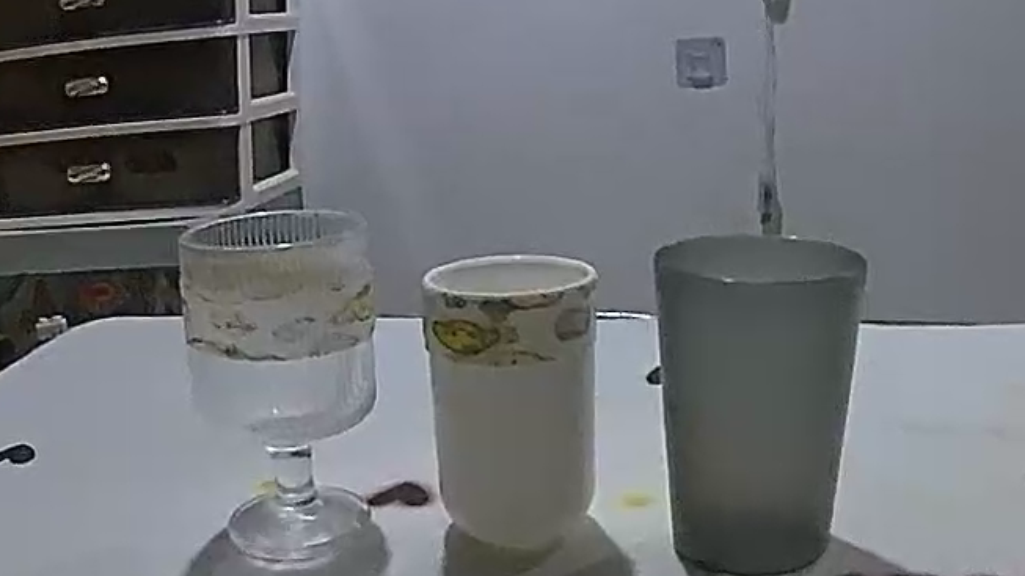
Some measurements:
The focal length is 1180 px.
Determine whether the white cup at (x=509, y=325) is wider than 8cm. Return a boolean. -> false
Not the length, the width: how wide is the grey metal cup at (x=762, y=317)? -> 6.5cm
What's the overall length of the grey metal cup at (x=762, y=317)? -> 12.1cm
Whats the length of the white cup at (x=509, y=325) -> 11.0cm
Looking at this photo, what's the depth of the white cup at (x=509, y=325)? -> 39.4cm
